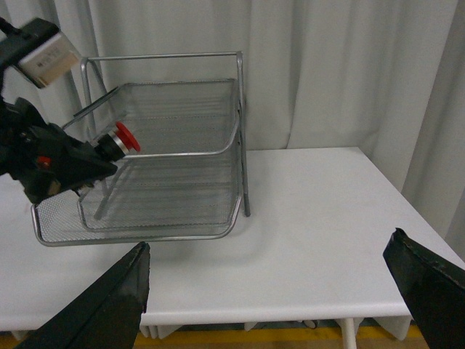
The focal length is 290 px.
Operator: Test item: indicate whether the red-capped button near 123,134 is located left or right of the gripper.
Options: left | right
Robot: left
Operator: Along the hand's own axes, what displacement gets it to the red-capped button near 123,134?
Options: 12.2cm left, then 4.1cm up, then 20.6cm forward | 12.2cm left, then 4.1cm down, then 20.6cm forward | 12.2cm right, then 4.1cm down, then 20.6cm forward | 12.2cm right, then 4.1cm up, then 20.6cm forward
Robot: 12.2cm left, then 4.1cm down, then 20.6cm forward
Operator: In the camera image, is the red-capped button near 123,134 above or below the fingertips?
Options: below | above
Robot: above
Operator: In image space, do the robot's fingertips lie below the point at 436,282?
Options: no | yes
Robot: no
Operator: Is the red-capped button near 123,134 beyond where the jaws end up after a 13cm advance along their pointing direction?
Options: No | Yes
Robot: Yes
